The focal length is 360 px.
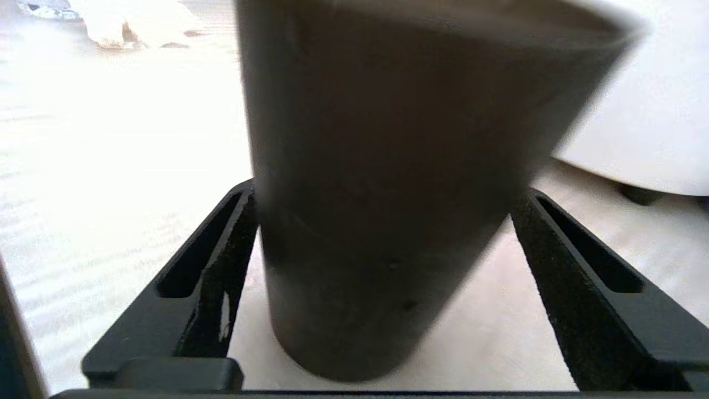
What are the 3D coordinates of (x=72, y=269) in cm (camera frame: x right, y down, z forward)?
(-11.9, 2.8, 15.1)

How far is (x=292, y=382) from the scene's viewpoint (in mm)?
127

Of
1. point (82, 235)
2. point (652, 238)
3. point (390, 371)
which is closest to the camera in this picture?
point (390, 371)

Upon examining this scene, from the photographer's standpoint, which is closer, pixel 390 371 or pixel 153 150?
pixel 390 371

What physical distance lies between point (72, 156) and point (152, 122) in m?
0.06

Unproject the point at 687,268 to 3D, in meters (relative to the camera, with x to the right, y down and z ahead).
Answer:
(0.191, 0.038, 0.205)

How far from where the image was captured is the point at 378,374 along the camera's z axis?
0.13m

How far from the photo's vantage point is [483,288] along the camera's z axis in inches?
6.69

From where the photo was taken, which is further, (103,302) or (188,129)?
(188,129)

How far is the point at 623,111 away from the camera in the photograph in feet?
0.73

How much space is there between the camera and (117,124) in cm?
24.2

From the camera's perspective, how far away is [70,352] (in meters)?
0.12

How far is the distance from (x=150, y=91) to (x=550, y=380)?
1.054 feet

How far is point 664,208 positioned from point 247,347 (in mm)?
289

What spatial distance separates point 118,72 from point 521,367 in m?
0.36

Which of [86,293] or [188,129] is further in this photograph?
[188,129]

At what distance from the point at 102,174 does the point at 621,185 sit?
0.34 metres

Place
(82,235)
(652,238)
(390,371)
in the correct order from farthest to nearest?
1. (652,238)
2. (82,235)
3. (390,371)

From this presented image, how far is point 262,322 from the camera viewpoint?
0.468 ft

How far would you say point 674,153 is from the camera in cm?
22.5

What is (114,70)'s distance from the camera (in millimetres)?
306

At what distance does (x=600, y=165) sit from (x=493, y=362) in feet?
0.57

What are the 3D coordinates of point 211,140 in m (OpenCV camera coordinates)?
(-0.095, -0.042, 0.240)
